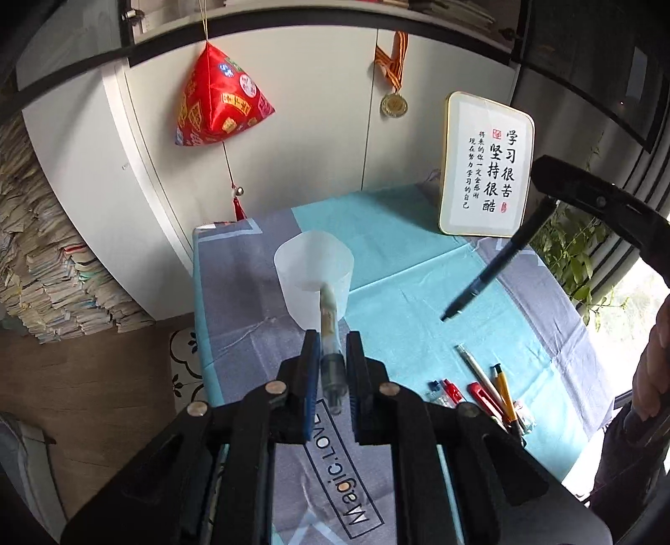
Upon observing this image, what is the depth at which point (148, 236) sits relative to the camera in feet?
1.618

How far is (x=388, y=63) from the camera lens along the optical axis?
42.4 centimetres

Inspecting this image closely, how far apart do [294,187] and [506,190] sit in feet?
1.620

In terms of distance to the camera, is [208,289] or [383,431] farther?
[208,289]

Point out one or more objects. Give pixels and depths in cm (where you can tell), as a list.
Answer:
- blue-grey tablecloth (419, 302): 32.5 cm
- translucent cup (312, 268): 24.4 cm
- framed calligraphy board (486, 168): 34.6 cm
- red pouch (218, 105): 28.8 cm
- mint-green cap (328, 312): 14.6 cm
- plant (574, 252)

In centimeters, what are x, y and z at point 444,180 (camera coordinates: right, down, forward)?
(16.7, -14.4, 35.7)

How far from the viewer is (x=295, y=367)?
0.090 metres

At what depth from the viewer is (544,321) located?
30.7 centimetres

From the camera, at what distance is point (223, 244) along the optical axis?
1.219 ft

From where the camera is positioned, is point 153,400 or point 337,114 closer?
point 337,114

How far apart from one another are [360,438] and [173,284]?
2.480 ft

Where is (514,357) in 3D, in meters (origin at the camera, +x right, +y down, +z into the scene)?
(0.243, 0.114, 0.276)

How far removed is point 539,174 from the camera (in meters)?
0.085

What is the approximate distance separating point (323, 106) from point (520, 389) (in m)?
0.629

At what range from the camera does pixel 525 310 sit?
0.319 meters

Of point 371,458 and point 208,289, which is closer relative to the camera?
point 371,458

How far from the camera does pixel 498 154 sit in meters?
0.333

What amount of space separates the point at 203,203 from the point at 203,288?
0.342 meters
